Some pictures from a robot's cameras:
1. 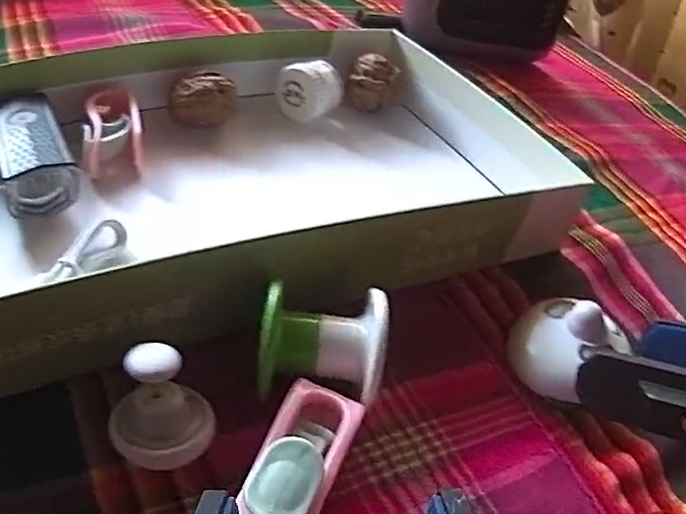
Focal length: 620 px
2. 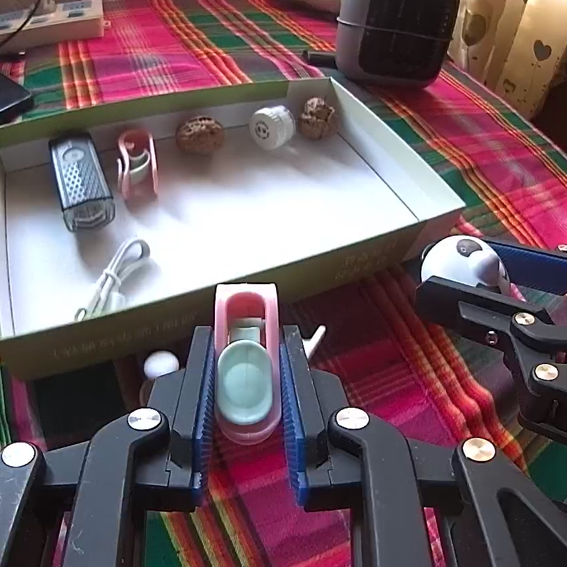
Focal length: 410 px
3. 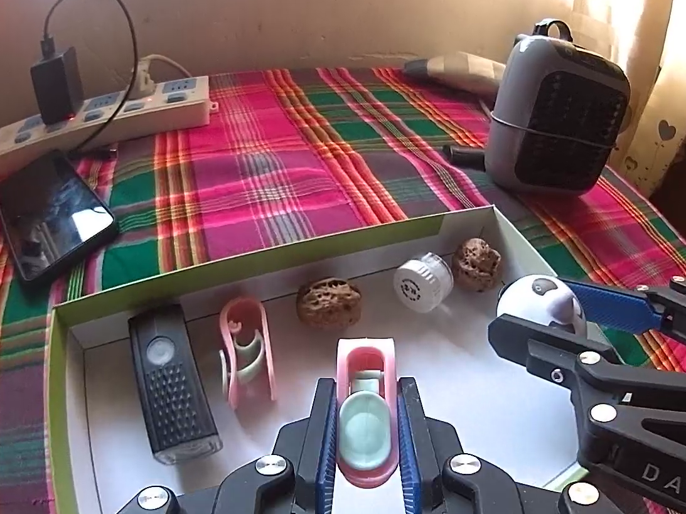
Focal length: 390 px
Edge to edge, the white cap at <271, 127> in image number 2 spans 0.032 m.
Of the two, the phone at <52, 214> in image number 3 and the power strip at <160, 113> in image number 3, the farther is the power strip.
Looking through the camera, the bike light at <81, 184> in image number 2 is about 0.199 m away.
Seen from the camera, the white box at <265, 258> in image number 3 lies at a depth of 0.170 m.
